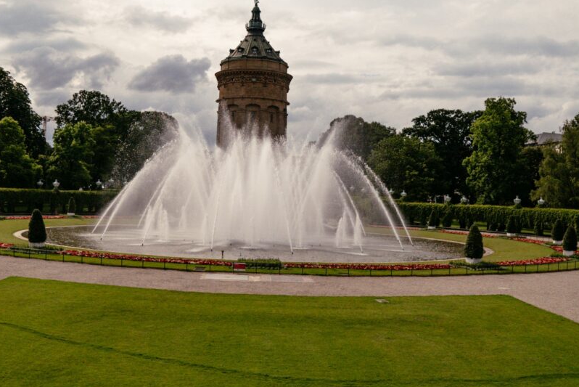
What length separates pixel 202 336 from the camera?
18173 millimetres

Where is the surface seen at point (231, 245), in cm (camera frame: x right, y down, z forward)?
(-430, 383, 4243)

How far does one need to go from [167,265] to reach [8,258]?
382 inches

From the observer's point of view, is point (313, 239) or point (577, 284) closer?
point (577, 284)

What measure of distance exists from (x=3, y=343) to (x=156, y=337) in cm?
445

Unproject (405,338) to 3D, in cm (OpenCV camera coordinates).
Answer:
(376, 473, 1896)

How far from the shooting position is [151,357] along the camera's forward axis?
16.1 metres

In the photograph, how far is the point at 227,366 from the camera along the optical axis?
15718 mm

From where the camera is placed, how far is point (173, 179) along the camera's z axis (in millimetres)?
57147

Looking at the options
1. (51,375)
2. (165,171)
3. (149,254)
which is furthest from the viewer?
(165,171)

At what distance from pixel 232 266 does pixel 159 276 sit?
4331 millimetres

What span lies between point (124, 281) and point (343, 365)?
14.0 metres

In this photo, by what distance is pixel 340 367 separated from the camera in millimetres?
16035

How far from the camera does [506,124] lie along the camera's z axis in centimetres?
7973

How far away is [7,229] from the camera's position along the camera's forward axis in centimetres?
5121

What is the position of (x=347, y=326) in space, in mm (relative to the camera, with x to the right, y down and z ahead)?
(2014, 4607, 20061)

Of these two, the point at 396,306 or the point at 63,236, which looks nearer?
the point at 396,306

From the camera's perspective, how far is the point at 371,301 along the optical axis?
2417cm

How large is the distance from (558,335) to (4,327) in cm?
1851

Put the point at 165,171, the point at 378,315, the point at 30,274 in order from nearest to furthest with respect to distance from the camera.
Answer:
the point at 378,315 → the point at 30,274 → the point at 165,171

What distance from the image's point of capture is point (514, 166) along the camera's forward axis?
80.5 m

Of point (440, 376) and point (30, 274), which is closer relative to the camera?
point (440, 376)

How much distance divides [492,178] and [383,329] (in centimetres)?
6611
